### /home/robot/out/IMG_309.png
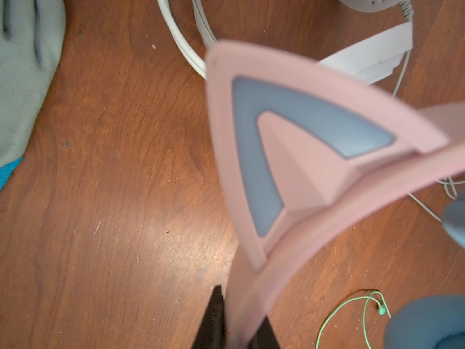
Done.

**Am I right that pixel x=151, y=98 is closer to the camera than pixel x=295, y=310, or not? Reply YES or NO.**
YES

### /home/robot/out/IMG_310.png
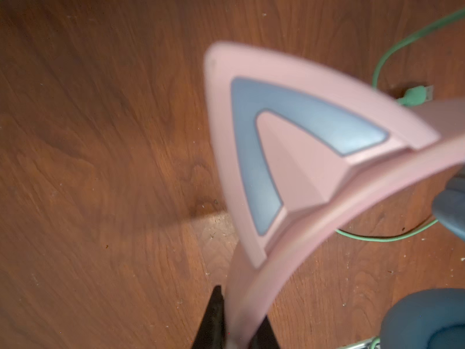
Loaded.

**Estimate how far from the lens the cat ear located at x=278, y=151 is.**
About 57 millimeters.

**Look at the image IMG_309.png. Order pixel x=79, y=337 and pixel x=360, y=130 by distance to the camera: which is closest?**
Pixel x=360, y=130 is the nearer one.

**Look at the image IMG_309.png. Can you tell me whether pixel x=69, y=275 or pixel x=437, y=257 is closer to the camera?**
Pixel x=69, y=275 is the nearer one.

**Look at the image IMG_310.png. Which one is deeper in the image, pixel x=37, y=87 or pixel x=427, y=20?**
Pixel x=427, y=20 is further away.

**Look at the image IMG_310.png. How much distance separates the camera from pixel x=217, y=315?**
It's about 74 millimeters away.

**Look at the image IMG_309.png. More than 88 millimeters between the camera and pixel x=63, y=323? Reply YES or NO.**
YES

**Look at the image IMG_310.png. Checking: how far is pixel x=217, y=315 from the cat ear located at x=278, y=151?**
Close to 62 millimeters.

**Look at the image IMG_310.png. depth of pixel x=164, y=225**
Maybe 178 millimeters.

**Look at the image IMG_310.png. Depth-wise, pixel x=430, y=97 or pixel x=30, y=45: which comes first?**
I'd say pixel x=30, y=45.

